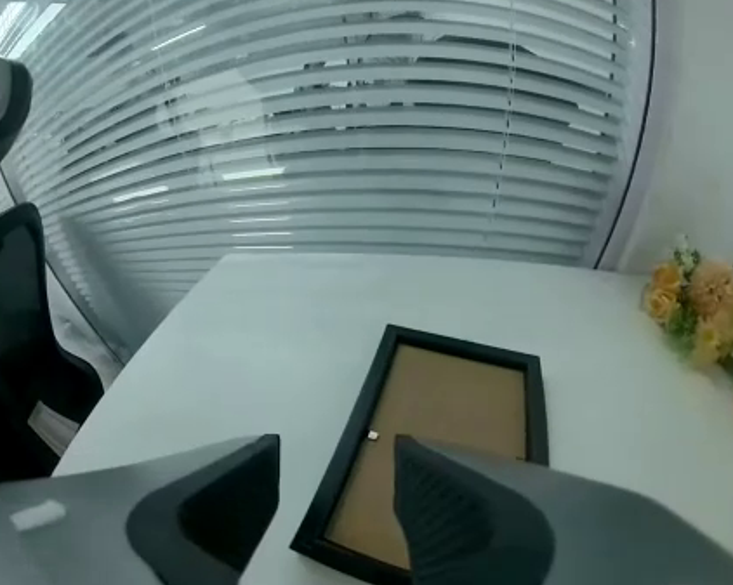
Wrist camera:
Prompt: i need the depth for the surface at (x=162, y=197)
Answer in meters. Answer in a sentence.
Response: Its depth is about 0.310 metres.

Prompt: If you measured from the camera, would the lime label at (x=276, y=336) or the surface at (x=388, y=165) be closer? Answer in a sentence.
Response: I can't answer that: there isn't a lime label in the photo.

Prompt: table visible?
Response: yes

